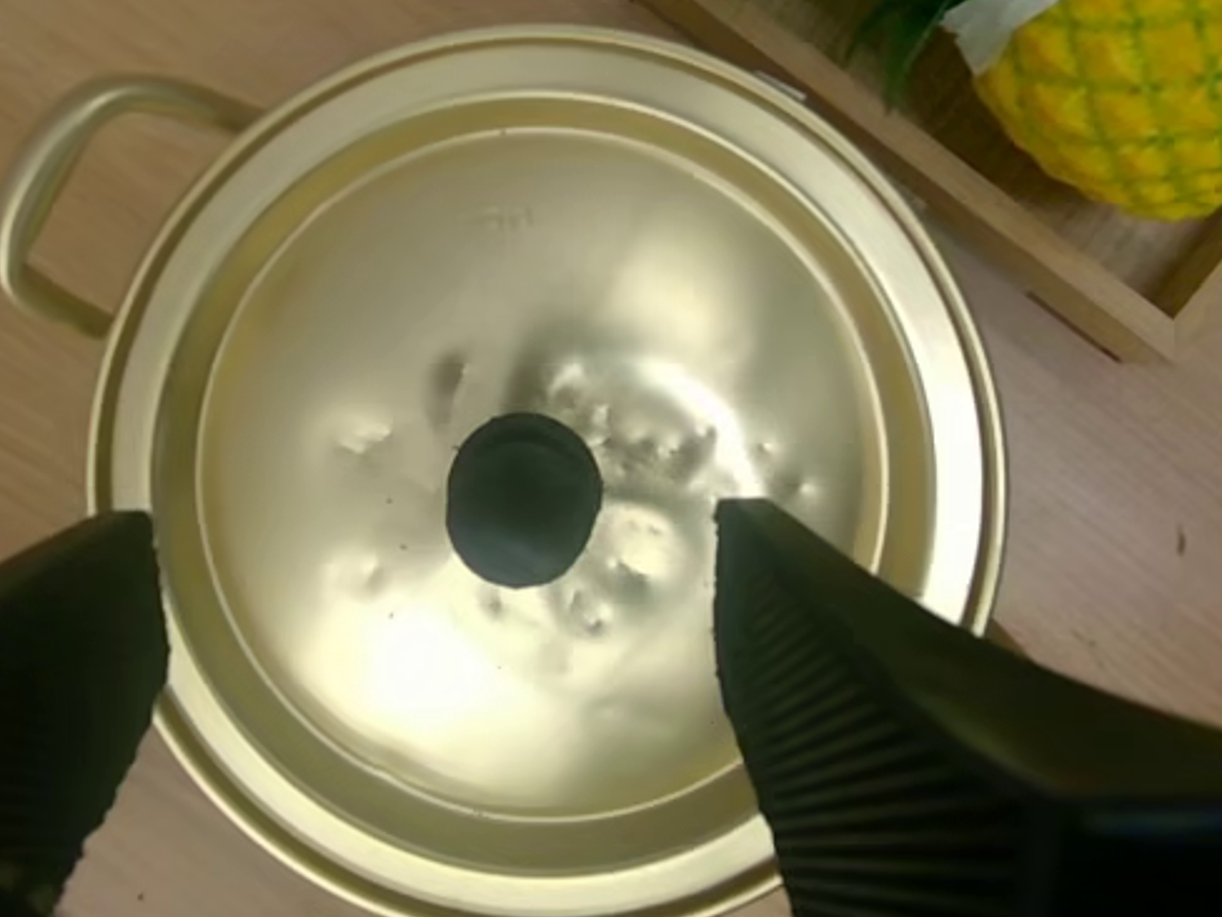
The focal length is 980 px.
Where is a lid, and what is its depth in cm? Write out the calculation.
Position in the image: (734, 347)
Edge pixels: (243, 830), (820, 120)
Size in pixels = sqrt((820 - 243)**2 + (830 - 120)**2) = 915 px
True size ~ 16.9 cm
Depth = focal length * true size / size in pixels = 980 * 16.9 / 915 = 18.1 cm
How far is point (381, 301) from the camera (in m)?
0.187
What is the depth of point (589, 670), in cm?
18.3
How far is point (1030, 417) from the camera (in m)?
0.249
